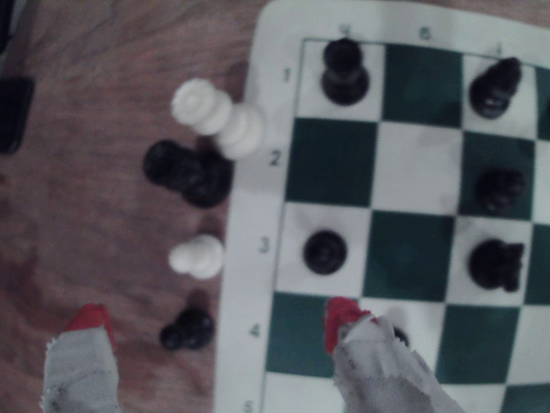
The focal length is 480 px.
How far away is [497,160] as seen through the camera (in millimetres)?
185

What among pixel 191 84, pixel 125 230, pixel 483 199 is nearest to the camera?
pixel 191 84

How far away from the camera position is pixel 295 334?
198 mm

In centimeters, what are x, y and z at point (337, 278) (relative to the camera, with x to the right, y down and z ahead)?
(2.6, 3.0, 19.6)

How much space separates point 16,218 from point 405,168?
8.20 inches

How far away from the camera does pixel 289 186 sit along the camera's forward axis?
202 mm

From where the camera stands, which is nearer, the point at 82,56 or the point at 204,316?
the point at 204,316

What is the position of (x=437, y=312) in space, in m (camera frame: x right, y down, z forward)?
(0.069, 0.045, 0.186)

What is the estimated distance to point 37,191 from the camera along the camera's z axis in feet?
0.76

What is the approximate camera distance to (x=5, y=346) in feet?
0.76

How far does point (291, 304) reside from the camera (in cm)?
19.9

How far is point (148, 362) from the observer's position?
21.1 centimetres

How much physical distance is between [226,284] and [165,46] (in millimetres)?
121

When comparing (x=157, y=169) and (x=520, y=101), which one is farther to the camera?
(x=520, y=101)

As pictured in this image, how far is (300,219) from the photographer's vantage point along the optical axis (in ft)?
0.66

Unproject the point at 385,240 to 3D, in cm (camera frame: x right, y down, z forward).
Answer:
(4.6, 1.4, 19.3)

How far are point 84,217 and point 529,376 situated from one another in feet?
0.76

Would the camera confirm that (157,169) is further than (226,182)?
No

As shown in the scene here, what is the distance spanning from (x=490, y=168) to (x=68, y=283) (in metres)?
0.21

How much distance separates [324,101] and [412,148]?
0.141 feet

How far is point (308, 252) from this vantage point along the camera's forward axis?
179 millimetres

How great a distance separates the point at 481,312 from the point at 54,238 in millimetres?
213

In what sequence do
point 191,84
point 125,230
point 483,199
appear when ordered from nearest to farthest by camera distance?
point 191,84, point 483,199, point 125,230
